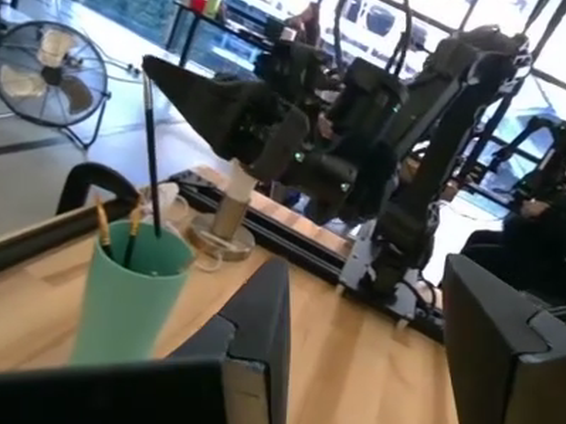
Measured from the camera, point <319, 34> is 3891 mm away.
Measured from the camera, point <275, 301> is 82 mm away.
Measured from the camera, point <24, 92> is 2591 mm away.
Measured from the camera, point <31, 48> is 2596 mm away.
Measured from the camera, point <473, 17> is 3945 mm away.
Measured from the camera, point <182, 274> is 360 mm away.
